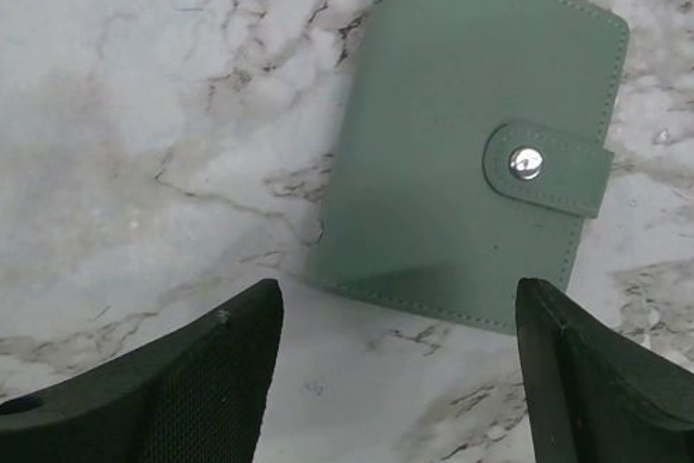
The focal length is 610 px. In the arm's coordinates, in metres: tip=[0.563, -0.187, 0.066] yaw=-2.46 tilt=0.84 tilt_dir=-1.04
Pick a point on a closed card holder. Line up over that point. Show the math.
Closed card holder: at (466, 201)
Where the gripper would land: (384, 273)
Gap right in the image ≈ 0.025 m
Gap up in the image ≈ 0.021 m
Image right, in the arm's axes = (cos(yaw), sin(yaw)) = (cos(-2.46), sin(-2.46)) = (-0.777, -0.630)
Image up, in the arm's axes = (-sin(yaw), cos(yaw)) = (0.630, -0.777)
Move = gap right · image right + gap up · image up = 0.025 · (-0.777, -0.630) + 0.021 · (0.630, -0.777) = (-0.006, -0.032) m
Target = tip + move = (0.563, -0.187) + (-0.006, -0.032) = (0.557, -0.219) m
Length of the move = √((-0.006)² + (-0.032)²) = 0.033 m
Lined up before moving (within 0.02 m)? 0.033 ≥ 0.02, so no
